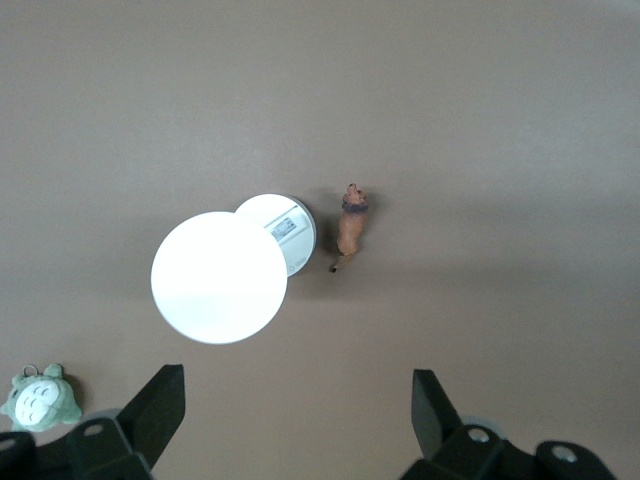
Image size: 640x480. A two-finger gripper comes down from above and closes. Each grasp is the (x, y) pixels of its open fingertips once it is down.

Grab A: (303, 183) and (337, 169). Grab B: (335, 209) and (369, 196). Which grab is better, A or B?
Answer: B

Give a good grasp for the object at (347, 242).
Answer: [[332, 218], [371, 223]]

